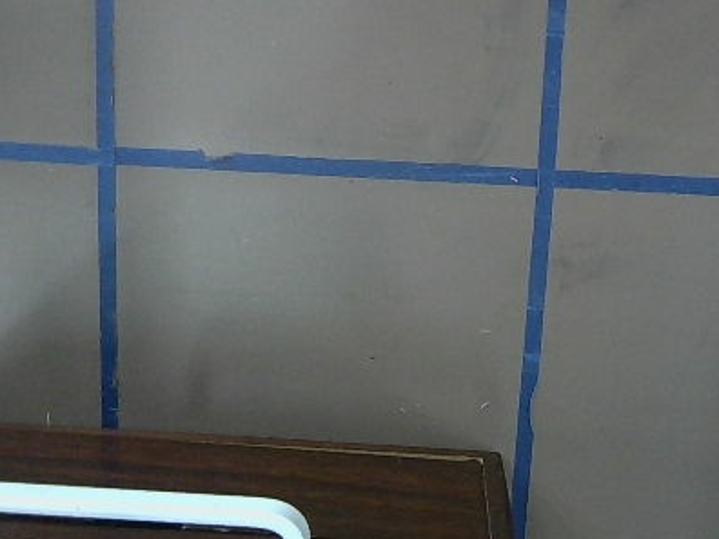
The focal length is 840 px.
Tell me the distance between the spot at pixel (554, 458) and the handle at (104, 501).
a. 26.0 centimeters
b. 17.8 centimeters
a
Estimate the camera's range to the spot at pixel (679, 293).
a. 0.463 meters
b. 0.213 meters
a
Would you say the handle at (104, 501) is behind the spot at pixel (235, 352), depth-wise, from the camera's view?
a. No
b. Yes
a
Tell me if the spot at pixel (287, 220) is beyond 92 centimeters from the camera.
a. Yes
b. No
b
